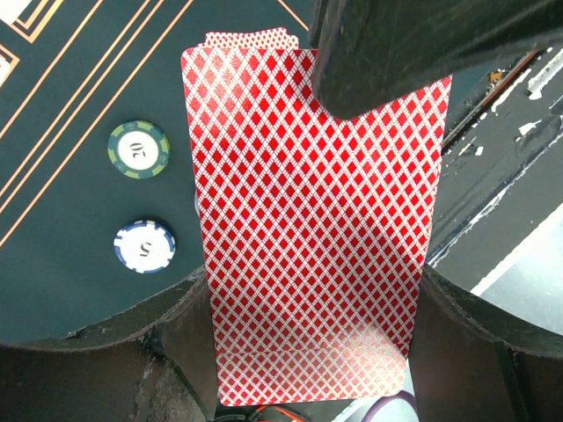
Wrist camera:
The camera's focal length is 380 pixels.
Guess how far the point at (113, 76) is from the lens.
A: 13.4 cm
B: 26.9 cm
B
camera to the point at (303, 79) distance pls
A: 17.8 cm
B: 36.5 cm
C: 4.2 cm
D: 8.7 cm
D
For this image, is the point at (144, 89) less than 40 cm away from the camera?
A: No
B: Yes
B
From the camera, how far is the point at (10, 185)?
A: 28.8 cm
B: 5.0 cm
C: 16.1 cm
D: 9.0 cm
A
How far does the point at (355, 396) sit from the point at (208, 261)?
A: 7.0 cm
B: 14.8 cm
A
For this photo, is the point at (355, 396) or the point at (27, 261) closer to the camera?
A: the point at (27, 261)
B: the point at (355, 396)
B
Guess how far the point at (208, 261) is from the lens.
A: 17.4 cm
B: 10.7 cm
B
